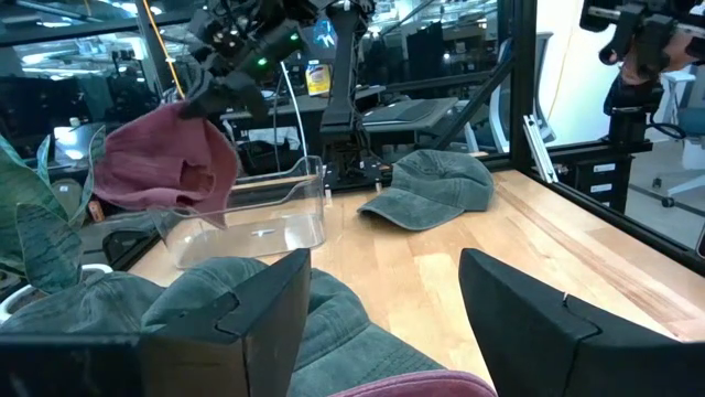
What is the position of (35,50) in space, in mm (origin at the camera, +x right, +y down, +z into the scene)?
(-3083, -1463, 3399)

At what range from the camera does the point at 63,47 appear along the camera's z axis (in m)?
3.411

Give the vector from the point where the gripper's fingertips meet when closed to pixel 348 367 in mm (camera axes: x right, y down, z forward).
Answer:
(-15, 96, 138)

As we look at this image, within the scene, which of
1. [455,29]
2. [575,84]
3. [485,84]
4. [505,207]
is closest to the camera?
[505,207]

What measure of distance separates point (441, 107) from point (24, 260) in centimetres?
133.5

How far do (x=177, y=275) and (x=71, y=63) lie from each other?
413.5 cm

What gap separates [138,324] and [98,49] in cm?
418.9

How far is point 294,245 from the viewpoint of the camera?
55.9 cm

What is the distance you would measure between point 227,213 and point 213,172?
0.064m

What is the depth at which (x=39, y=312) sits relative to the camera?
0.315 m

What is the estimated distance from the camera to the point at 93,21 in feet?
11.056

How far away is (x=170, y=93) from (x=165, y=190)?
11.932 ft

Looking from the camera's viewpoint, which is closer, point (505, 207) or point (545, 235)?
point (545, 235)

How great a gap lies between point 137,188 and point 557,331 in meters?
0.524

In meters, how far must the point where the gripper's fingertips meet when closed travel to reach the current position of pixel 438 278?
0.347

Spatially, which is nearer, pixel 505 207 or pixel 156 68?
pixel 505 207

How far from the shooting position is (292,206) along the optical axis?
0.534 meters

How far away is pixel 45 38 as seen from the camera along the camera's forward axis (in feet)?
11.083

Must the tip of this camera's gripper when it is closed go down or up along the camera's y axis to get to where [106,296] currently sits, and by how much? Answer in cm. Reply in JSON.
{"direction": "down", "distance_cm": 6.8}

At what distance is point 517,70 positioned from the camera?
28.10 inches

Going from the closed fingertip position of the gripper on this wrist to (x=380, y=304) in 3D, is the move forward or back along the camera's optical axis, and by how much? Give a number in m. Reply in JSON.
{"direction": "forward", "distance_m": 0.292}

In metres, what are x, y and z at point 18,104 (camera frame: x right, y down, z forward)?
(-3.367, -0.976, 3.517)

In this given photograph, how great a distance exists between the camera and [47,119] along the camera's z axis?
3.585m

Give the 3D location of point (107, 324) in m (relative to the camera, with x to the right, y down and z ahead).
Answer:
(-0.219, 0.108, 0.311)

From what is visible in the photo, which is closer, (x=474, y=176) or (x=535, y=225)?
(x=535, y=225)

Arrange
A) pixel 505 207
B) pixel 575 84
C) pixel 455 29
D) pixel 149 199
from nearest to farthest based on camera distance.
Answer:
pixel 149 199 < pixel 505 207 < pixel 575 84 < pixel 455 29

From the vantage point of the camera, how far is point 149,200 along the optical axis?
46.1cm
